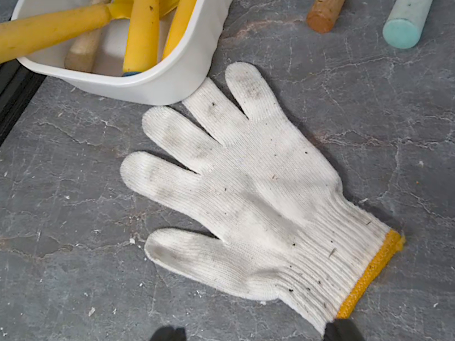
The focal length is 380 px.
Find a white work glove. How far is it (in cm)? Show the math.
Position in the image: (297, 249)
Endpoints: (178, 273), (318, 152)
Span in pixels = √((318 − 178)² + (273 − 152)²) = 185 px
True span ≈ 12.8 cm
Distance = focal length × true span ÷ span in pixels = 380 × 12.8 ÷ 185 = 26.3 cm
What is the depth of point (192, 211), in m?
0.288
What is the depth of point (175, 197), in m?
0.295
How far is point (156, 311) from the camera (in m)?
0.276
